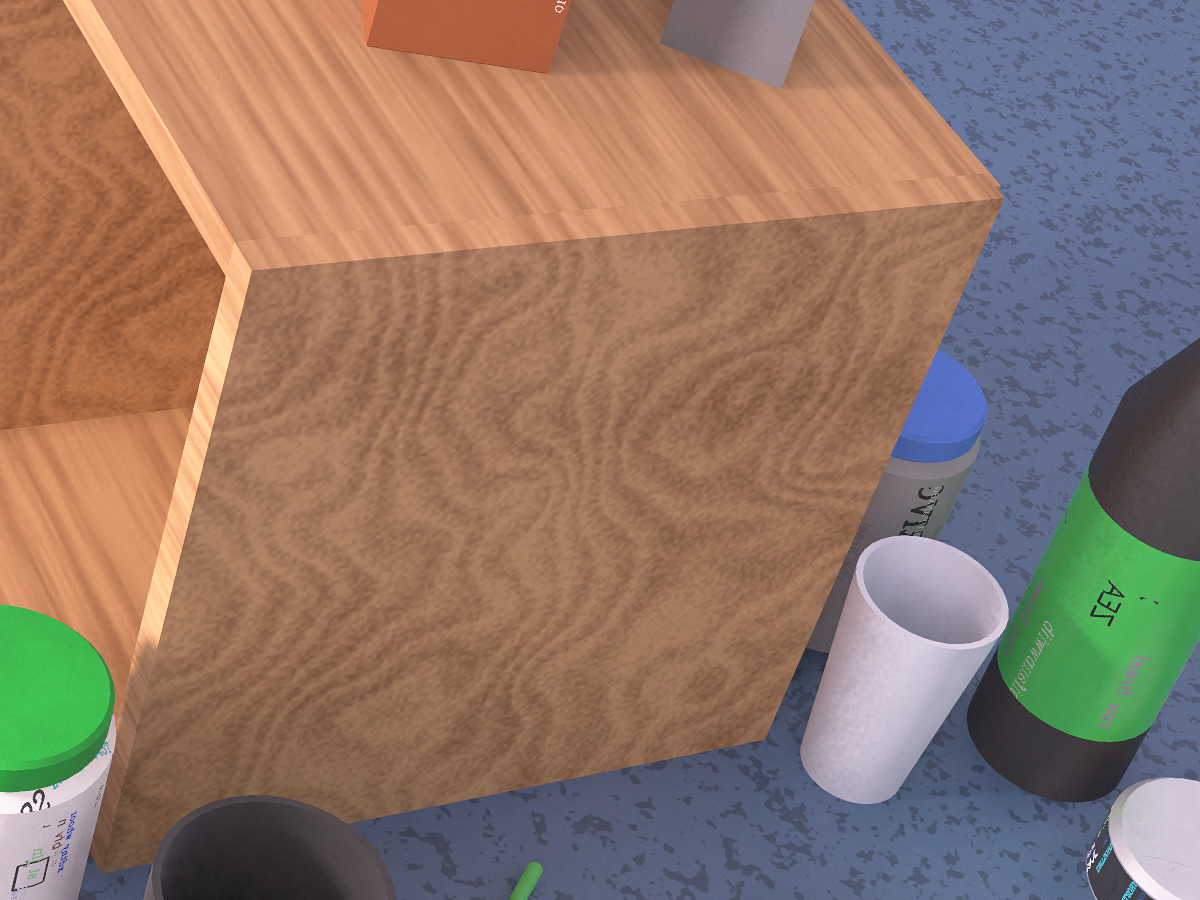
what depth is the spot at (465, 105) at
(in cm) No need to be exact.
roughly 108 centimetres
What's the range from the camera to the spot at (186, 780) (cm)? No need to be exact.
roughly 114 centimetres
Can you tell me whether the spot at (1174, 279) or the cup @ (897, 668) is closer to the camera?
the cup @ (897, 668)
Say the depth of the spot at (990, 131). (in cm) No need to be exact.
roughly 175 centimetres
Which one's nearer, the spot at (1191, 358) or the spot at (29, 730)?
the spot at (29, 730)
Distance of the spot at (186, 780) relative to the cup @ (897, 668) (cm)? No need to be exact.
roughly 30 centimetres
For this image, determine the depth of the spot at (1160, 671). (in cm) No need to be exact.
roughly 129 centimetres
